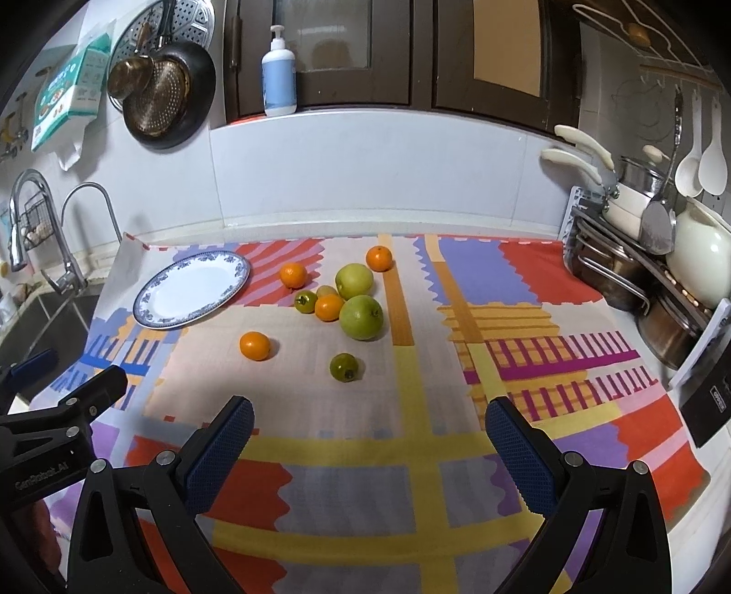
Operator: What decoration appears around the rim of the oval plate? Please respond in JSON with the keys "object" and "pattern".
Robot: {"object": "oval plate", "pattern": "blue decorative design on white"}
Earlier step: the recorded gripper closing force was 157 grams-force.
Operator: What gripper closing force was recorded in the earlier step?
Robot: The recorded gripper closing force was 157 grams-force.
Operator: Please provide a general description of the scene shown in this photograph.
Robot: The photograph shows a kitchen counter covered with a colourful cloth, on which an oval plate and a group of orange and green fruits are placed. A sink with a tap is on the left, and pots and utensils are kept on the right. Dark robotic gripper parts are visible in the foreground.
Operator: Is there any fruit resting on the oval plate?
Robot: No, there is not.
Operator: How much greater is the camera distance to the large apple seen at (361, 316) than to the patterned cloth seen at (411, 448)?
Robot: The large apple seen at (361, 316) is farther by 3.0 inches.
